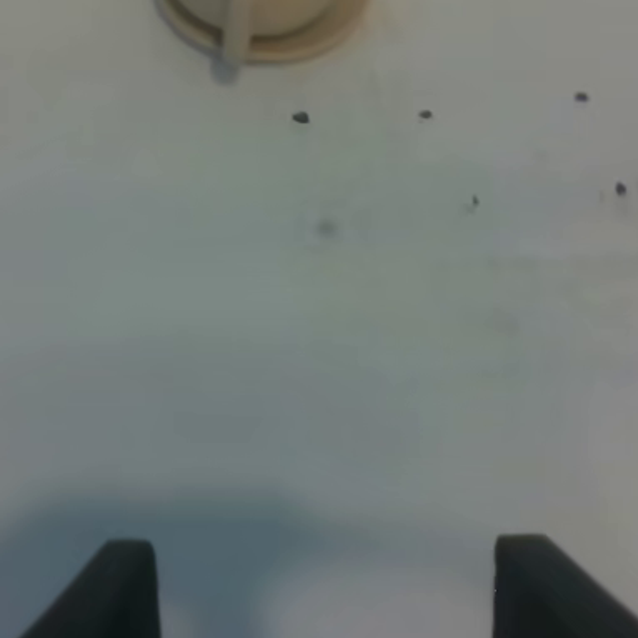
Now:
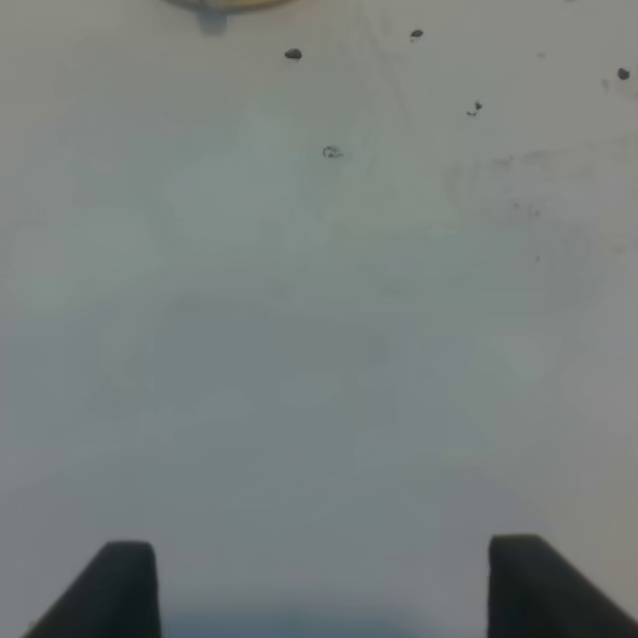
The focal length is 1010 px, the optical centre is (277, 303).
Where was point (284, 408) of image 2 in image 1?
[248, 497]
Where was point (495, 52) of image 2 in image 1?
[501, 146]
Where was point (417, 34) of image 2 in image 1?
[426, 114]
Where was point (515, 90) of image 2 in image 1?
[515, 190]
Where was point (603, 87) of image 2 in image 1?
[599, 199]
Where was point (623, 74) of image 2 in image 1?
[621, 188]
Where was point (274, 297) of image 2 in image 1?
[252, 377]
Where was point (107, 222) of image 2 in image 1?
[97, 273]
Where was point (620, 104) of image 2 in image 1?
[614, 219]
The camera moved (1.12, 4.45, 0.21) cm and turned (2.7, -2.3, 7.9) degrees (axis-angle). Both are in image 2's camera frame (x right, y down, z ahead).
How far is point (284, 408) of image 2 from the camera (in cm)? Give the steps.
Same point in image 1: (248, 497)
Lens distortion: small
Without the rotation = (248, 497) rotated by (-2.7, 2.3, -7.9) degrees = (319, 546)
Parallax in y = 546 − 408 = 138 px
Pixels from centre = 546 − 303 = 243 px
Depth = (focal length × move down − pixels from centre × move ahead) ÷ parallax = (1010 × 4.45 − 243 × 0.21) ÷ 138 = (4494.5 − 51.03) ÷ 138 = 4443.47 ÷ 138 = 32.2 cm
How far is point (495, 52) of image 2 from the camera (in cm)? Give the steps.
Same point in image 1: (501, 146)
Lens distortion: small
Without the rotation = (501, 146) rotated by (-2.7, 2.3, -7.9) degrees = (522, 161)
Parallax in y = 161 − 52 = 109 px
Pixels from centre = 161 − 303 = -142 px
Depth = (focal length × move down − pixels from centre × move ahead) ÷ parallax = (1010 × 4.45 − (-142) × 0.21) ÷ 109 = (4494.5 − (-29.82)) ÷ 109 = 4524.32 ÷ 109 = 41.5 cm
